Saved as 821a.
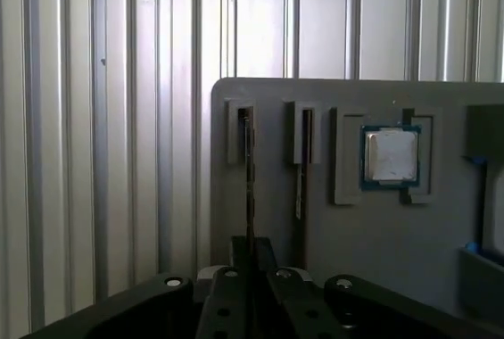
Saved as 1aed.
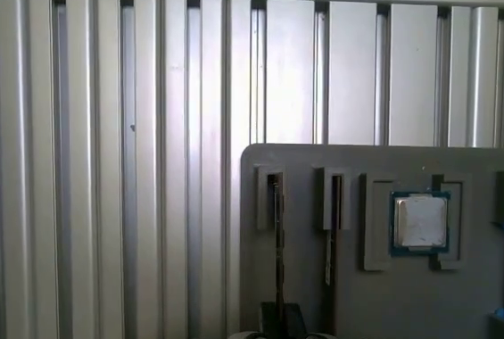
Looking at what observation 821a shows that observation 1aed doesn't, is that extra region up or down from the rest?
down

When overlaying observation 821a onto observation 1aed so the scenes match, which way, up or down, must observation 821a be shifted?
down

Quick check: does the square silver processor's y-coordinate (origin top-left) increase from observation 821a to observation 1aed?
yes

